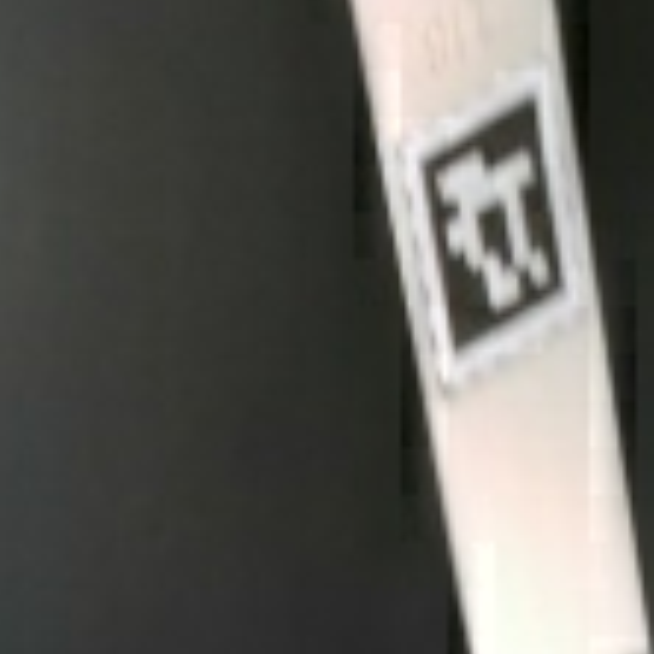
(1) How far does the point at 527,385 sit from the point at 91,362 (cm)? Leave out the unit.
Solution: 8.6
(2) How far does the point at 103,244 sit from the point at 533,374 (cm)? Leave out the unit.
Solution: 8.4
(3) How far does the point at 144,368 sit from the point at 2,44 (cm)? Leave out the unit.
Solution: 4.3
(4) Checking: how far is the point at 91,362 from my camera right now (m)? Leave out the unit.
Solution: 0.186
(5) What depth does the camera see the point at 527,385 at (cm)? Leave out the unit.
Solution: 15.7
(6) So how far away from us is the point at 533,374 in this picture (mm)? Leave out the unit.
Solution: 157
